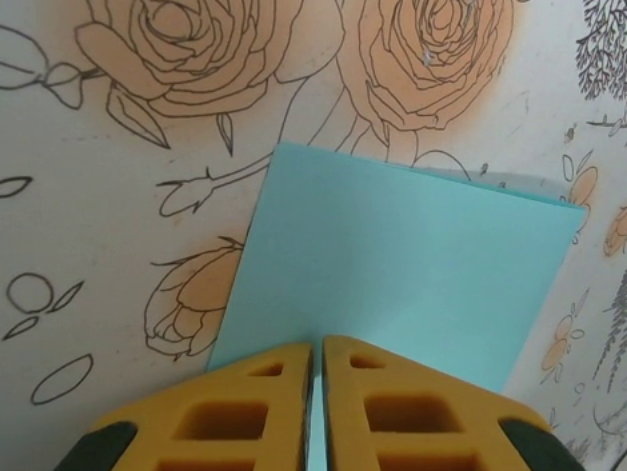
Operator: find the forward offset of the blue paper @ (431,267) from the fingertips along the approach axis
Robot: Approximately 0.017 metres
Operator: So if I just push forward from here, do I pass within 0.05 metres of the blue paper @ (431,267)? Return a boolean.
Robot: True
